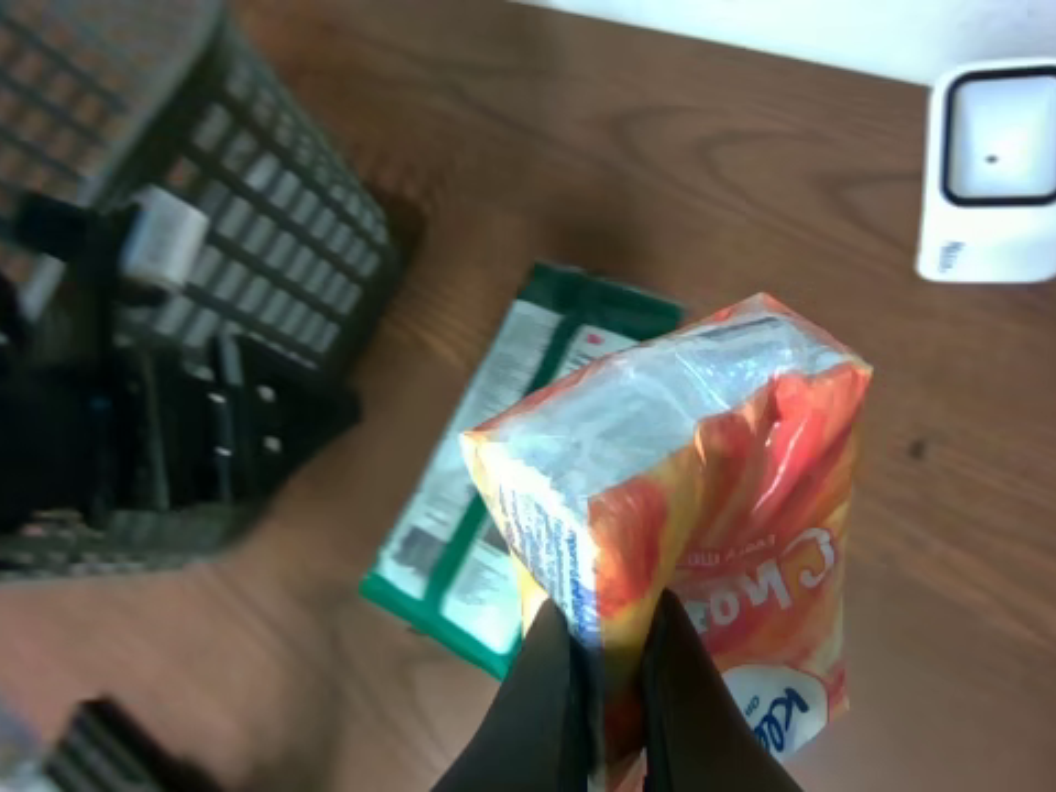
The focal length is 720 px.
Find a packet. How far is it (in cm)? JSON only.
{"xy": [661, 471], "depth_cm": 8.6}
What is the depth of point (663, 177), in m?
0.595
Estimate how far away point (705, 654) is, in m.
0.074
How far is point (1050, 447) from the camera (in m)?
0.448
